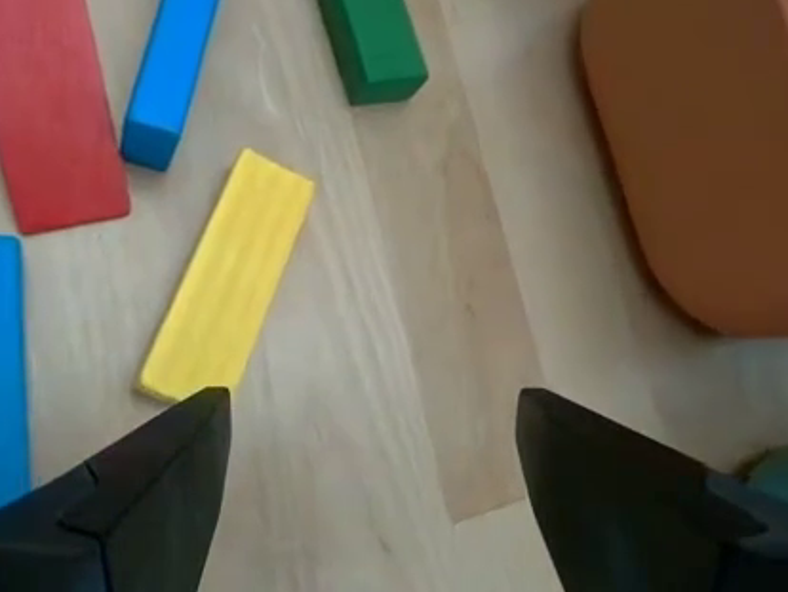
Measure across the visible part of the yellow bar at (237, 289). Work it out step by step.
Physical size ≈ 2.3 cm
Opposite edges: (188, 266), (269, 304)
Size in the image = √((269 - 188)² + (304 - 266)²) = 89 px
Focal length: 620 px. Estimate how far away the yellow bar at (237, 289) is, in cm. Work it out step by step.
Distance from the camera = focal length × physical size / size in the image = 620 × 2.3 / 89 = 16.0 cm
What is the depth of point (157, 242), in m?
0.172
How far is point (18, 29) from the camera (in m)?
0.150
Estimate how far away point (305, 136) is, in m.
0.196
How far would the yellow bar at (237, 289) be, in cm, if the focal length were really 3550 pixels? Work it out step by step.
Distance from the camera = focal length × physical size / size in the image = 3550 × 2.3 / 89 = 91.7 cm
